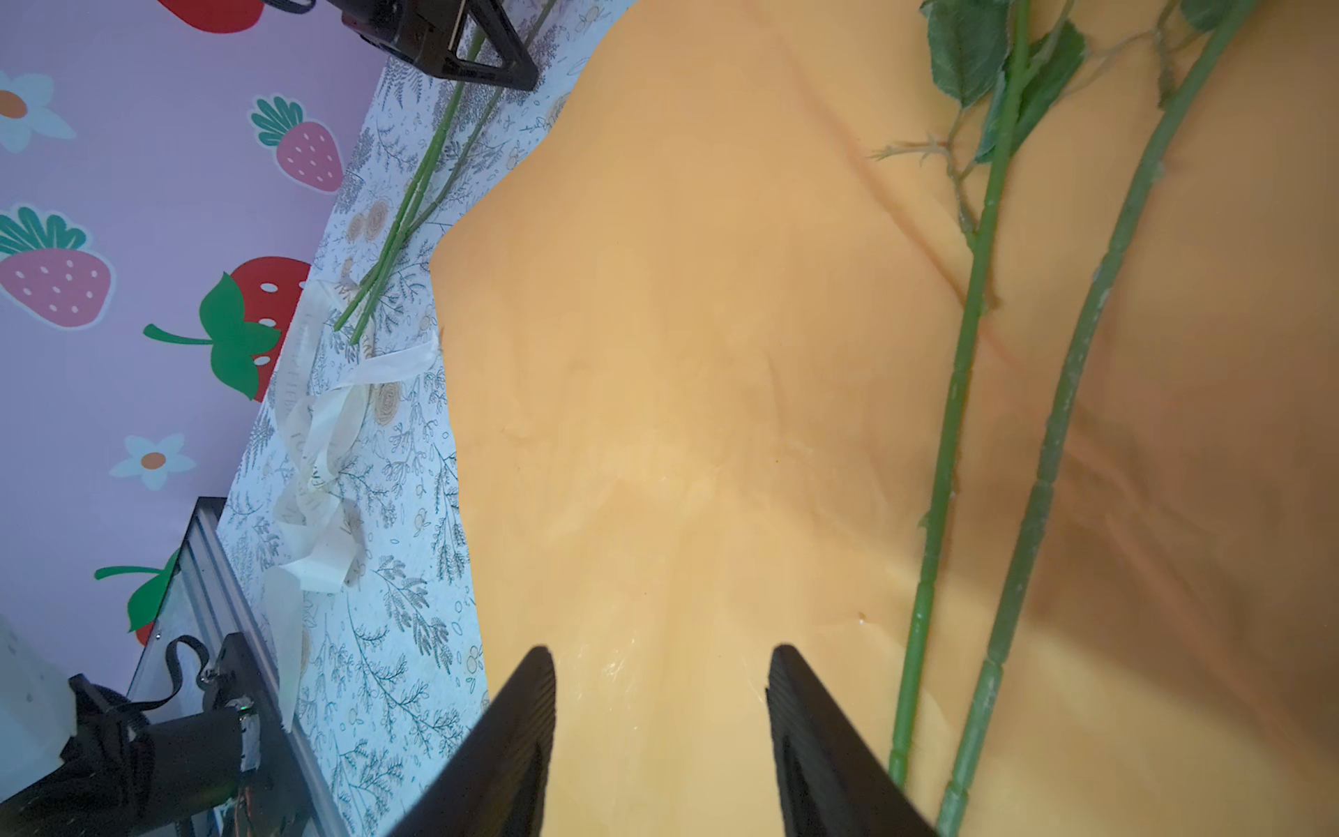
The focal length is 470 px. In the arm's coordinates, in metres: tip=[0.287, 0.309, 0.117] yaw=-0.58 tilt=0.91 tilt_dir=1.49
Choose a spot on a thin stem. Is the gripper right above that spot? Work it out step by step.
Thin stem: at (1071, 373)
Where the gripper would land: (799, 621)
Error right in the picture ≈ 0.093 m
Error up in the picture ≈ 0.072 m
Picture right, in the arm's axes = (cos(yaw), sin(yaw)) = (cos(-0.58), sin(-0.58)) = (0.836, -0.548)
Picture up, in the arm's axes = (-sin(yaw), cos(yaw)) = (0.548, 0.836)
Move = error right × picture right + error up × picture up = 0.093 × (0.836, -0.548) + 0.072 × (0.548, 0.836) = (0.117, 0.009) m
Target = tip + move = (0.287, 0.309) + (0.117, 0.009) = (0.404, 0.318) m
Length of the move = √(0.117² + 0.009²) = 0.117 m
Lined up (within 0.02 m)? 0.117 ≥ 0.02, so no
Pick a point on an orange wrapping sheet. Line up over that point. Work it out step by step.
Orange wrapping sheet: at (699, 286)
Where the gripper would land: (799, 621)
Error right in the picture ≈ -0.034 m
Error up in the picture ≈ 0.141 m
Picture right, in the arm's axes = (cos(yaw), sin(yaw)) = (cos(-0.58), sin(-0.58)) = (0.836, -0.548)
Picture up, in the arm's axes = (-sin(yaw), cos(yaw)) = (0.548, 0.836)
Move = error right × picture right + error up × picture up = -0.034 × (0.836, -0.548) + 0.141 × (0.548, 0.836) = (0.049, 0.137) m
Target = tip + move = (0.287, 0.309) + (0.049, 0.137) = (0.336, 0.446) m
Length of the move = √(0.049² + 0.137²) = 0.145 m
Lined up before moving (within 0.02 m)? 0.145 ≥ 0.02, so no
